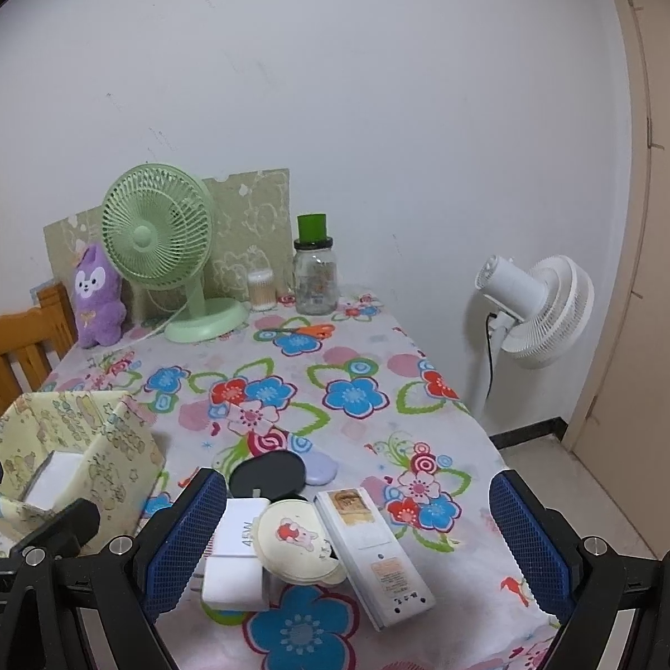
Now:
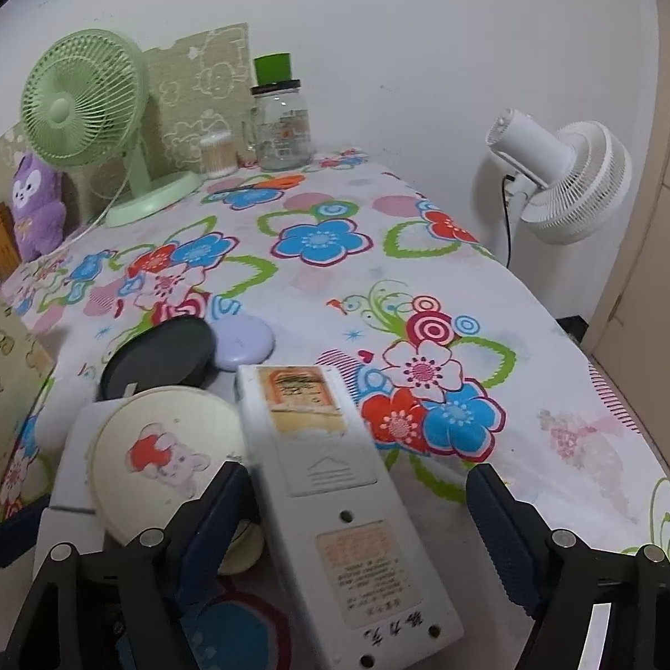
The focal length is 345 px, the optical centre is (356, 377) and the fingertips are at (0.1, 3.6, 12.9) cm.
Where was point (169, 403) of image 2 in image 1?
[292, 508]
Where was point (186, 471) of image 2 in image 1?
[307, 539]
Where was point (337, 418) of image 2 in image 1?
[370, 514]
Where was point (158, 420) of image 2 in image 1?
[288, 516]
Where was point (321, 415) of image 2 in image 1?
[362, 514]
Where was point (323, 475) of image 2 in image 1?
[368, 540]
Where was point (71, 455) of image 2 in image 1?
[224, 529]
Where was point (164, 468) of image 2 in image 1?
[296, 538]
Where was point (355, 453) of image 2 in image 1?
[380, 530]
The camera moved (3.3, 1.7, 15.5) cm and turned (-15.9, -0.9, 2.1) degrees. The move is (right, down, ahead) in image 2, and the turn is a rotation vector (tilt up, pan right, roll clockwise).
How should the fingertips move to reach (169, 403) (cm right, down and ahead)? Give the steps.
Same point in image 1: (292, 508)
Lens distortion: too large to triangulate
Depth by eye ≈ 12.7 cm
Right of the camera ≈ -7.8 cm
Down from the camera ≈ 1.1 cm
Offset = (right, down, depth) - fingertips = (-7.8, 1.1, 12.7) - (0.1, 3.6, 12.9) = (-7.9, -2.5, -0.2) cm
Between the fingers? no
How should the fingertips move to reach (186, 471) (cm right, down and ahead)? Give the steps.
Same point in image 1: (307, 539)
Lens distortion: too large to triangulate
Depth by eye ≈ 11.3 cm
Right of the camera ≈ -6.3 cm
Down from the camera ≈ 3.5 cm
Offset = (right, down, depth) - fingertips = (-6.3, 3.5, 11.3) - (0.1, 3.6, 12.9) = (-6.4, -0.1, -1.6) cm
Between the fingers? no
